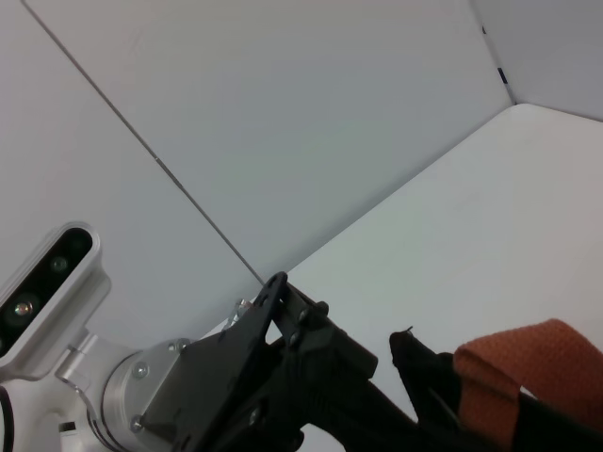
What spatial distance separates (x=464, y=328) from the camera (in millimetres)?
508

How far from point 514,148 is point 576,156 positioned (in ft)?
0.28

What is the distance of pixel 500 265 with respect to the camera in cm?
54.1

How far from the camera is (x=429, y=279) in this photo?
1.910ft

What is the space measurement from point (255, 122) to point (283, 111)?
0.114 ft

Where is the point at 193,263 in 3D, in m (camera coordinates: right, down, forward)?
(-0.140, 0.044, 0.700)

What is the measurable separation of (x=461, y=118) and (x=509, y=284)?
30.5 cm

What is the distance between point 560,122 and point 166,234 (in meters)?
0.47

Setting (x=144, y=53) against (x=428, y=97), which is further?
(x=428, y=97)

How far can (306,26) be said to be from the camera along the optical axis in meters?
0.63

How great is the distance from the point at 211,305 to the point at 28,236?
229 millimetres

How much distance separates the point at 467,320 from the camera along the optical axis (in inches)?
20.17

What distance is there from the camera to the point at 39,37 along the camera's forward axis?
1.792ft

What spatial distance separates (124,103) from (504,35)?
43.6 centimetres

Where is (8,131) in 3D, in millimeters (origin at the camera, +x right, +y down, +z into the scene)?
(-296, -95, 571)

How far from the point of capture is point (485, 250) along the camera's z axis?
568 mm

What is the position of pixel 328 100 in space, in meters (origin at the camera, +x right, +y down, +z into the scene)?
(0.024, -0.150, 0.674)

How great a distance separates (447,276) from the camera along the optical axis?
22.44 inches

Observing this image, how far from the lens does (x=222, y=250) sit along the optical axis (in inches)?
27.82

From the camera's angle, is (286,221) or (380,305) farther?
(286,221)
